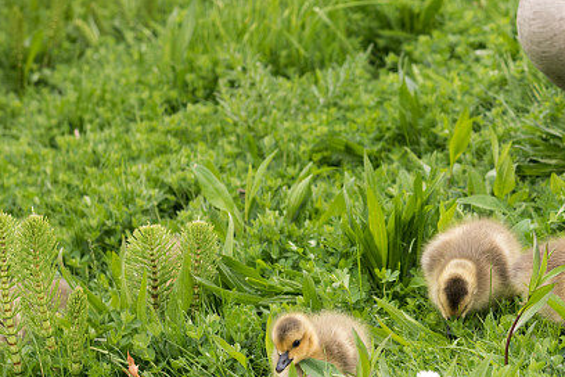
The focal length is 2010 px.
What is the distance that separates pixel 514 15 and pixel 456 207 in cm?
419

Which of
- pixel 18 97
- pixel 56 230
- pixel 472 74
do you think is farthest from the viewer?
pixel 18 97

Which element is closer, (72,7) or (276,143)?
(276,143)

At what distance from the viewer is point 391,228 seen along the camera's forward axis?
853 centimetres

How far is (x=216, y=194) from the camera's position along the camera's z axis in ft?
32.1

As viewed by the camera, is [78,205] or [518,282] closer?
[518,282]

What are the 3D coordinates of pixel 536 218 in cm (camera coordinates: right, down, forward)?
(113, 13, 890)

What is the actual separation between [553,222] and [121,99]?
4.68 meters

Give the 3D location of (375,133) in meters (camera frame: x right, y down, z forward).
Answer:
(0.51, -0.30, 11.06)

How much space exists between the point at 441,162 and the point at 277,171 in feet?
2.93

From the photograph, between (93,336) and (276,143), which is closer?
(93,336)

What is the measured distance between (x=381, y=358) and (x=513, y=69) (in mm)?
4645

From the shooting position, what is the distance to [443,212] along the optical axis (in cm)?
855

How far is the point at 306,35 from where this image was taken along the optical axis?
13078 millimetres

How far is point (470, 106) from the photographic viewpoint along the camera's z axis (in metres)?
11.1

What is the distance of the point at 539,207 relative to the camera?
9318mm

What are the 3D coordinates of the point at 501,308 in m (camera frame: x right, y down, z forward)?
(0.88, 0.48, 8.01)

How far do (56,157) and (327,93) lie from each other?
64.5 inches

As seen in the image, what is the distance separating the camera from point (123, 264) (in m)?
8.59

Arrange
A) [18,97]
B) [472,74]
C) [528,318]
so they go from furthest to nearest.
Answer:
[18,97] → [472,74] → [528,318]

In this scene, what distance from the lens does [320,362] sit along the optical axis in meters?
7.12

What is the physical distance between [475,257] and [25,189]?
4118mm

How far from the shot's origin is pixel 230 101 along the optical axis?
38.1 feet
